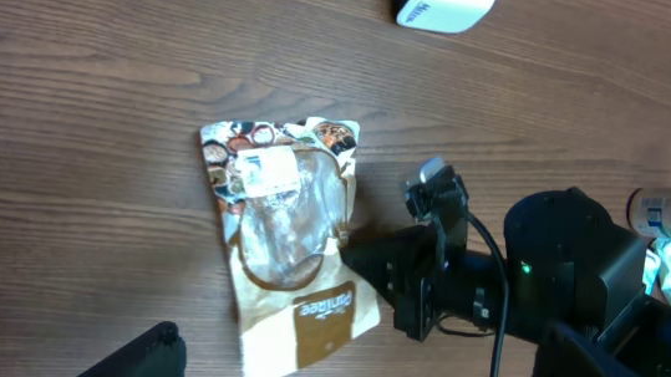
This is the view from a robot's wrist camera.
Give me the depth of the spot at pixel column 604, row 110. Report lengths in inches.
Depth: 21 in.

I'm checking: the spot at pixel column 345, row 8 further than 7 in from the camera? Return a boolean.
true

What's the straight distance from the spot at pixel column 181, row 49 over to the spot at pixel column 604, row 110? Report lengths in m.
It's about 0.52 m.

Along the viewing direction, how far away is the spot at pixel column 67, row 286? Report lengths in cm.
Roughly 33 cm.

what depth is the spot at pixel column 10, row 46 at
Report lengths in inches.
I'd say 13 in.

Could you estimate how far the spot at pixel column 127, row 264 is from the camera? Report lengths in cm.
34 cm or so.

